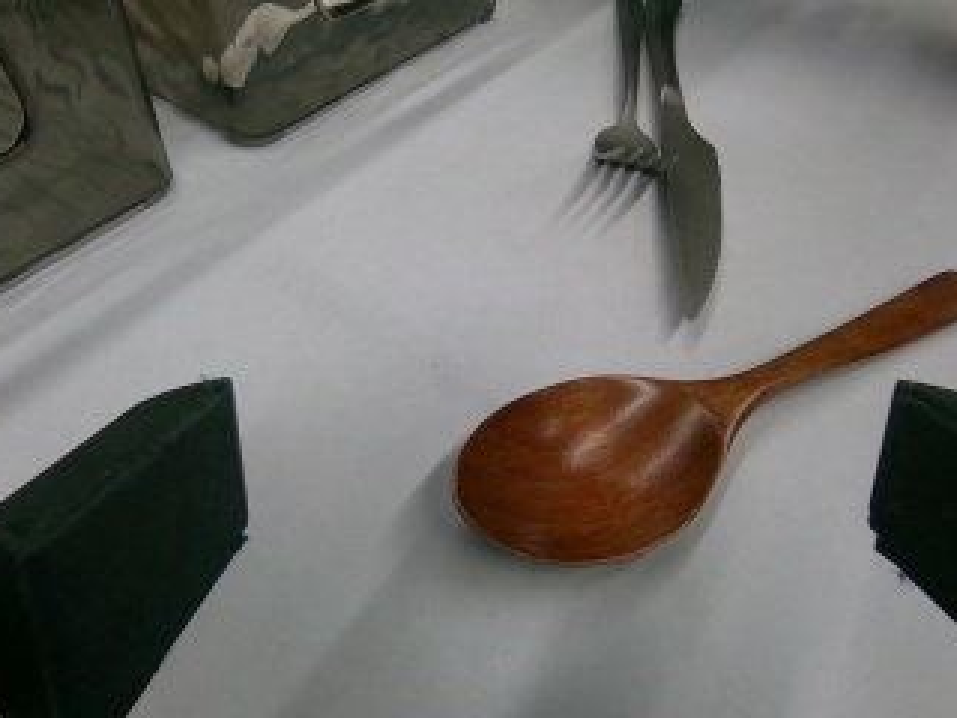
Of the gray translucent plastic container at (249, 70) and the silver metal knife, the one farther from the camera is the silver metal knife.
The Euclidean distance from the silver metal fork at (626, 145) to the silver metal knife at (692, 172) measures 2.7 cm.
